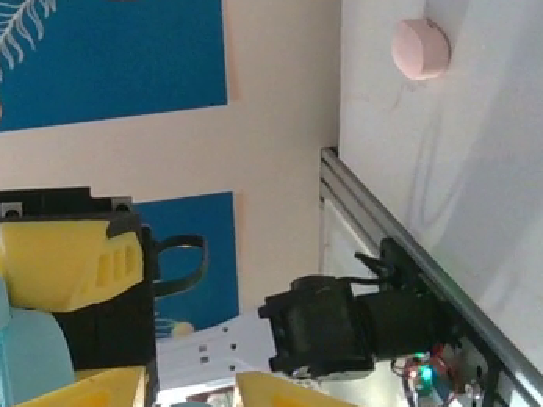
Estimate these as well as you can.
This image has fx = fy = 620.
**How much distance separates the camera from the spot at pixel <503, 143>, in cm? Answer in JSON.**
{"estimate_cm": 45.1}

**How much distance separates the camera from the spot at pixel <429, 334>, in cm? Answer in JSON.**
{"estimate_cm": 56.6}

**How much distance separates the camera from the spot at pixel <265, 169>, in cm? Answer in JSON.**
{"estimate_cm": 83.7}

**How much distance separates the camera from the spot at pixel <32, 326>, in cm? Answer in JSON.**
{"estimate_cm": 15.4}

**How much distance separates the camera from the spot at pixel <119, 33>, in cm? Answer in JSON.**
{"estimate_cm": 70.7}

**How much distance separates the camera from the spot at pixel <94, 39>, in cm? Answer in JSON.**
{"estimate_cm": 70.3}

